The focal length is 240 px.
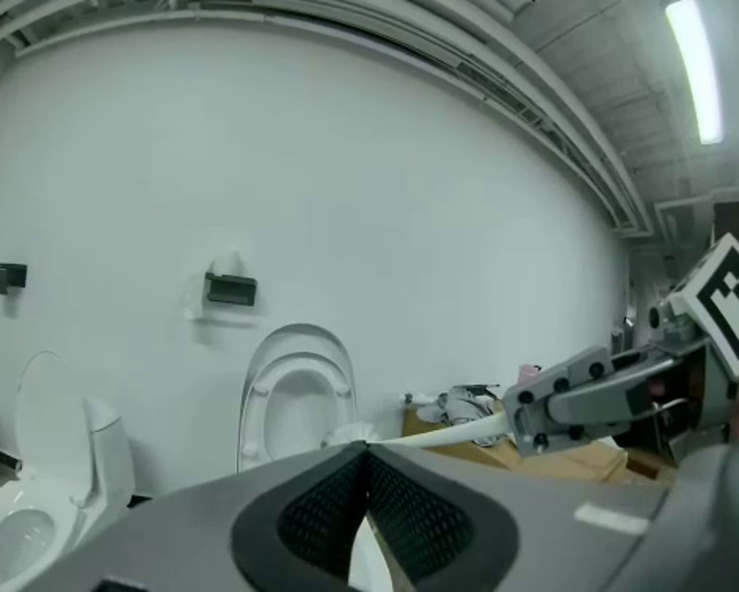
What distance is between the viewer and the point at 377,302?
103.3 cm

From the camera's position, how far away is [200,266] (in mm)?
785

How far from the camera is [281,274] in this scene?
0.898 metres

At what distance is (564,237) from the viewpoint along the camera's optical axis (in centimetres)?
161.7

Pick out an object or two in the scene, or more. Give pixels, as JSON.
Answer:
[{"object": "brush handle", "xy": [441, 437]}]

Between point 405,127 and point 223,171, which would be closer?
point 223,171

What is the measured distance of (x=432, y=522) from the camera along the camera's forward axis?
0.054 m

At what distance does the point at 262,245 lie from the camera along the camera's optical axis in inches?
34.48

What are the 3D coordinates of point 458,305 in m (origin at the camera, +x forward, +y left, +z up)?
(1.186, -0.462, -0.043)

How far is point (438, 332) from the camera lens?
1136mm

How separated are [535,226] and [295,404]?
180.4 centimetres

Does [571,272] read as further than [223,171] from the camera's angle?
Yes

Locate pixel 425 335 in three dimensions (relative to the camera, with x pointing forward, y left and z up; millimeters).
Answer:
(1111, -273, -186)

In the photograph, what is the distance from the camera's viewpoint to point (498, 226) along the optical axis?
4.322 feet

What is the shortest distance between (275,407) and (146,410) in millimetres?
617

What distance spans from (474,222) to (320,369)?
3.686ft

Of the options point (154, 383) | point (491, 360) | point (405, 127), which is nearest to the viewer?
point (154, 383)

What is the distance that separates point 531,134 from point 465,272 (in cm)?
141.2
